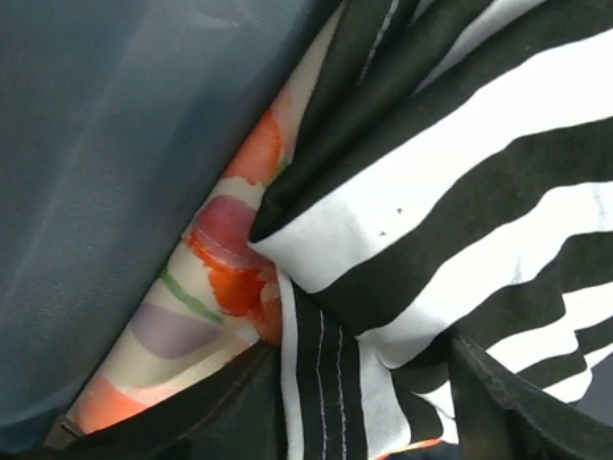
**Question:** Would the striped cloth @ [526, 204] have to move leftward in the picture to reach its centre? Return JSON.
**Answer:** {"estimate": "yes"}

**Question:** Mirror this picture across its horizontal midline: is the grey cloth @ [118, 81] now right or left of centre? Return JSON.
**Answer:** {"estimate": "left"}

